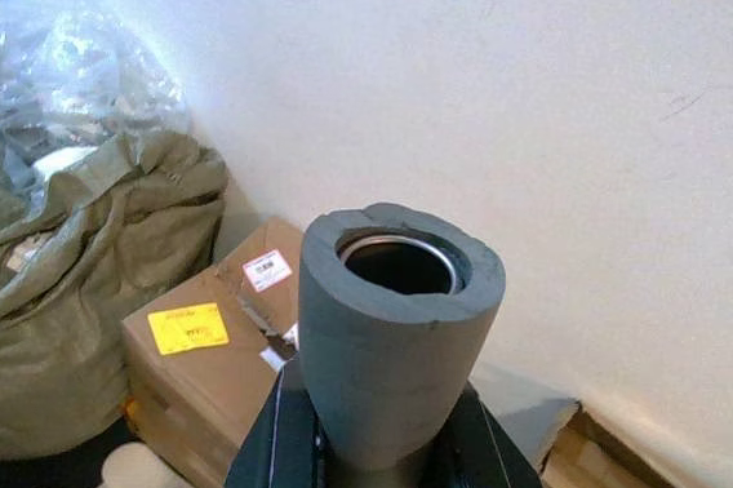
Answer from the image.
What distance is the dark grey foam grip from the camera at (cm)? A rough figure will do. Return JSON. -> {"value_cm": 6}
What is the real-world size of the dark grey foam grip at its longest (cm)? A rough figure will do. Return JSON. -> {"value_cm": 4}
